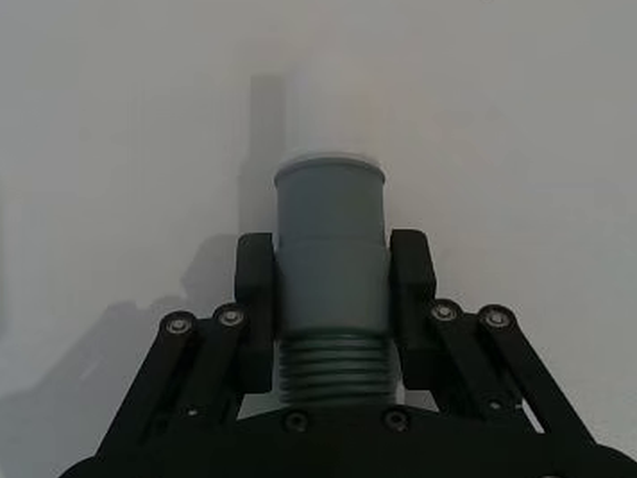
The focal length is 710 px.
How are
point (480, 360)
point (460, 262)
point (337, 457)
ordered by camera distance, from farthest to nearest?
1. point (460, 262)
2. point (480, 360)
3. point (337, 457)

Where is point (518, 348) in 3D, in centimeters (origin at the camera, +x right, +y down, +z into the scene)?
(4.0, 2.2, 14.6)

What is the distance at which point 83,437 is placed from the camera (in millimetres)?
164

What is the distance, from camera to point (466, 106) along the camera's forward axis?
18.5cm

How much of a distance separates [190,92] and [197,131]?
1.1cm

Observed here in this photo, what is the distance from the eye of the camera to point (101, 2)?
0.187 meters

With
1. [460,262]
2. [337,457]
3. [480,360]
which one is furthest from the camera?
[460,262]

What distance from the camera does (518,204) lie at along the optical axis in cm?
17.9

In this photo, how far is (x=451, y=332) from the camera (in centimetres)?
14.8

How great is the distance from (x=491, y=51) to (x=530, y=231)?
0.169 feet

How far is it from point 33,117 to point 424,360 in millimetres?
115

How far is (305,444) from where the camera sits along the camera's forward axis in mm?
115

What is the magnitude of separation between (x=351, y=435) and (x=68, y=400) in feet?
0.263

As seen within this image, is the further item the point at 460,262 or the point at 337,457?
the point at 460,262

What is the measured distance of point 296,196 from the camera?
0.166 metres

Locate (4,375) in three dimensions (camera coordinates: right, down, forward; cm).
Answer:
(-7.3, 3.1, 16.5)

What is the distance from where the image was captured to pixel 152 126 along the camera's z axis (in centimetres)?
18.1

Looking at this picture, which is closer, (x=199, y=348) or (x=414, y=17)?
(x=199, y=348)

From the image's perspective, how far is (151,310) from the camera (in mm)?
172

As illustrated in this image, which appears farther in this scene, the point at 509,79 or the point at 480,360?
the point at 509,79

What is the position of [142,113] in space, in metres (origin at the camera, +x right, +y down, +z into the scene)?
(-0.046, -0.033, 0.181)

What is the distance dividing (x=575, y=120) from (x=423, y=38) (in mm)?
46

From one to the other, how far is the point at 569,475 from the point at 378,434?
0.030 m
